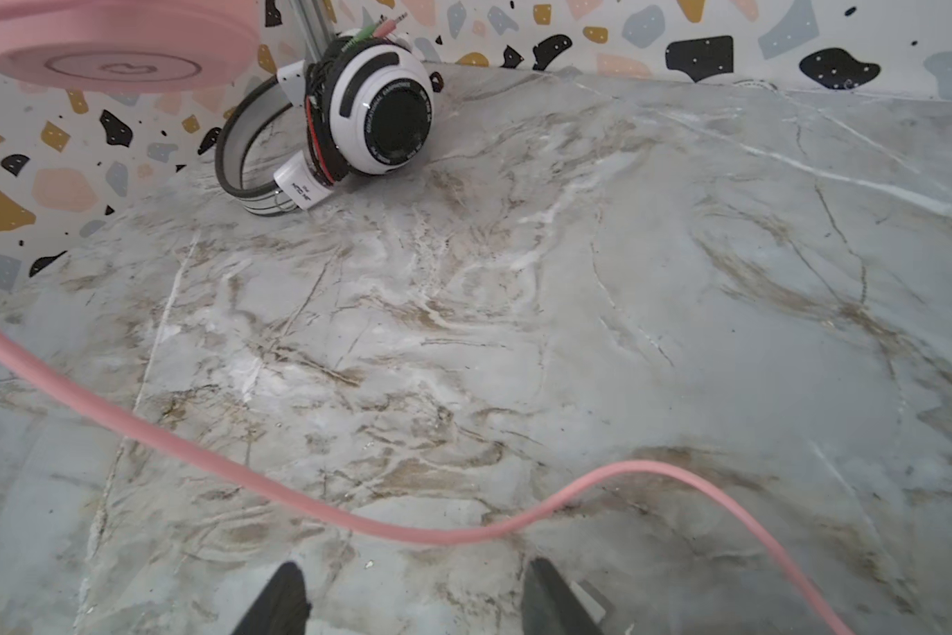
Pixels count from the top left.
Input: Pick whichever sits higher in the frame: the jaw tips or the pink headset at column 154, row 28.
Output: the pink headset at column 154, row 28
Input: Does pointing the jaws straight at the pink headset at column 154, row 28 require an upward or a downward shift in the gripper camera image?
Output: up
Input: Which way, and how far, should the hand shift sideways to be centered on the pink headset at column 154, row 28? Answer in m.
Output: left by 0.077 metres
